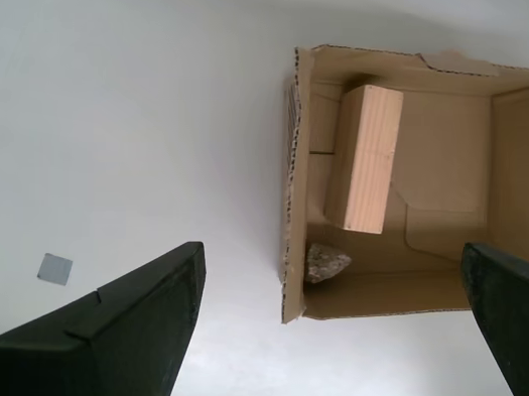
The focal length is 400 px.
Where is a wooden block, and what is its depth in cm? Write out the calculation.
Pixel: (371, 109)
Endpoints: (351, 230), (374, 86)
Size in the image = √((374 − 351)² + (230 − 86)²) = 146 px
Real size ≈ 12.4 cm
Depth = focal length × real size ÷ size in the image = 400 × 12.4 ÷ 146 = 34.0 cm
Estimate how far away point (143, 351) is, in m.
0.07
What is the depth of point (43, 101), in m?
0.34
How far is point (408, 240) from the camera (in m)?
0.42
